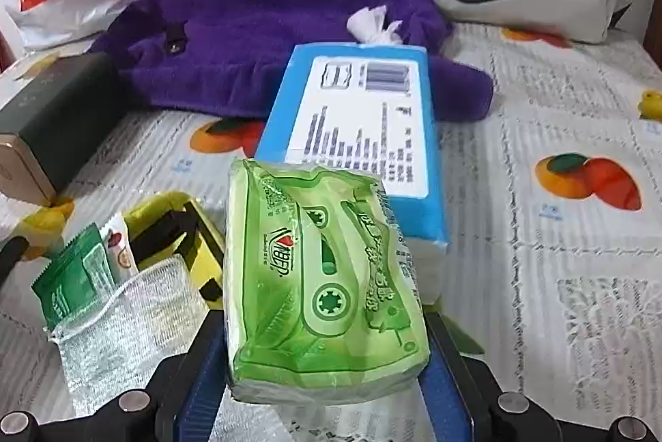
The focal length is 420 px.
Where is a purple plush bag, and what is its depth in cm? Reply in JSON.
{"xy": [275, 43], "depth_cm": 38.8}
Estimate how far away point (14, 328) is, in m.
0.199
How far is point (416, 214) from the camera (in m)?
0.166
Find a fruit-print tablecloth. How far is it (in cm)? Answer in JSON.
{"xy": [623, 296], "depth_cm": 18.6}
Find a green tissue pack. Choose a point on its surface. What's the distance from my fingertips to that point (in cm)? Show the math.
Where the fingertips would meet: pixel (328, 329), depth ≈ 12.9 cm
Green tissue pack: pixel (323, 289), depth ≈ 10.5 cm
Ahead = object depth - fingertip depth = 10.5 - 12.9 = -2.4 cm
Right of the fingertips ≈ -0.2 cm
Down from the fingertips ≈ -1.7 cm
Total distance = √(ahead² + right² + down²) = √((-2.4)² + (-0.2)² + (-1.7)²) = 2.9 cm
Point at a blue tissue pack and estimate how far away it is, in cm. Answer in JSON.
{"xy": [357, 132], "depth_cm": 19.9}
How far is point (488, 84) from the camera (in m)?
0.287
